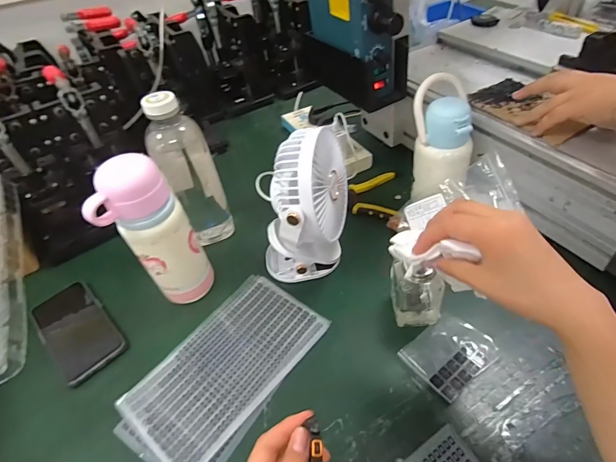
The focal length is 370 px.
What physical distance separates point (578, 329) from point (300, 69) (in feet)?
3.127

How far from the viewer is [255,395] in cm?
43.2

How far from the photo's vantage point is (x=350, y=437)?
38.9cm

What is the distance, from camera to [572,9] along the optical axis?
0.754 metres

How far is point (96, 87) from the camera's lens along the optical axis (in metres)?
0.613

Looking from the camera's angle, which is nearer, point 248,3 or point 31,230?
point 31,230

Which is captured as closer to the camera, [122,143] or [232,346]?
[232,346]

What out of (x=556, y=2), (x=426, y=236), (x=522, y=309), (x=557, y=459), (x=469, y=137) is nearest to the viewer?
(x=522, y=309)

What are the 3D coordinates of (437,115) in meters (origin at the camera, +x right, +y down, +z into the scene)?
(0.180, -0.160, 0.503)

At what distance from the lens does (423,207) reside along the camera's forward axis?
548mm

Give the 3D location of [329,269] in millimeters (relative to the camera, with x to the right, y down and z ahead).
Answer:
(33, 57, 548)

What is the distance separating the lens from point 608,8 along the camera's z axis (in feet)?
2.348

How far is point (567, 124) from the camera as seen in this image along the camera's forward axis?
507mm

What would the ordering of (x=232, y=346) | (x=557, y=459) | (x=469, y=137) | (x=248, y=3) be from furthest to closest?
(x=248, y=3) → (x=469, y=137) → (x=232, y=346) → (x=557, y=459)

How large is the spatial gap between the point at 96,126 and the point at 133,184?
0.271 metres

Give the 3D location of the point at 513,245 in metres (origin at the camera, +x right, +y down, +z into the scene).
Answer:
(0.152, 0.011, 0.266)

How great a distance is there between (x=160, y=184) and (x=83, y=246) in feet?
1.055

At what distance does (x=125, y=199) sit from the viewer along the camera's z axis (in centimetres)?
40.9

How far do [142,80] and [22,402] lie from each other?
57.7 centimetres

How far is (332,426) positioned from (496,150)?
42.4cm

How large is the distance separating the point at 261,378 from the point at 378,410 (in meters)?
0.140

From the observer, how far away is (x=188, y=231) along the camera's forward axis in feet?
1.587

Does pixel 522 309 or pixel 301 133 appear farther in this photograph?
pixel 301 133
